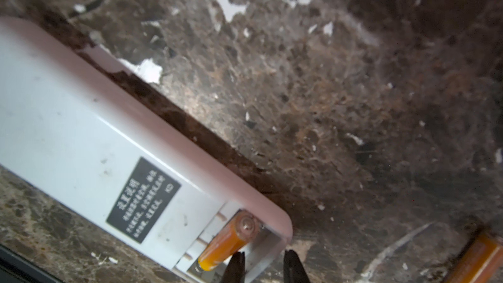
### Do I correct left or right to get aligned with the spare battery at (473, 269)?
Right, that's it.

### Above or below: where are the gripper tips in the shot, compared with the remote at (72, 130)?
In the shot, the gripper tips are below the remote at (72, 130).

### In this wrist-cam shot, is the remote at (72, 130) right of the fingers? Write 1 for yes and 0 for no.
0

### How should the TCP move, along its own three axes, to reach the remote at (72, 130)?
Move the gripper 6.5 cm left, 5.8 cm up and 0.7 cm forward.

